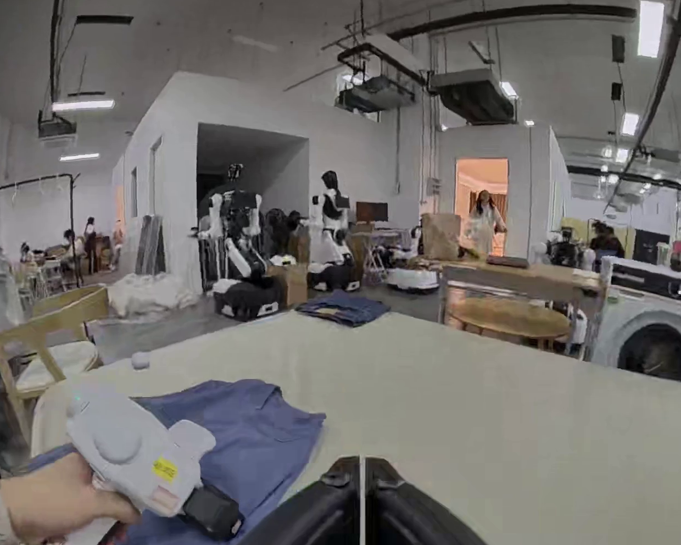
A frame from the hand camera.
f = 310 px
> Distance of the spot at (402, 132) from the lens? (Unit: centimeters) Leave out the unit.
603.0
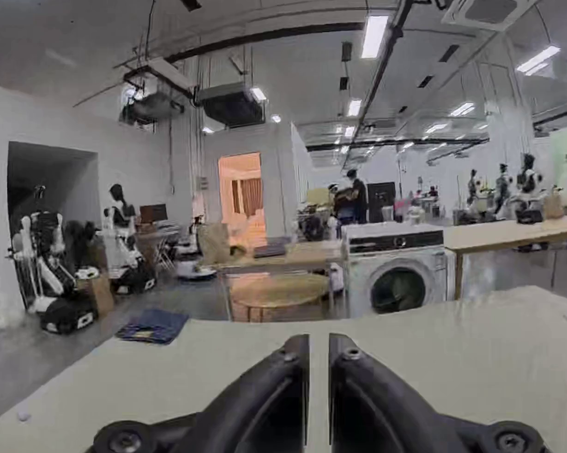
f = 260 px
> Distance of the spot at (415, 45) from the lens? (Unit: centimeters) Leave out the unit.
538.5
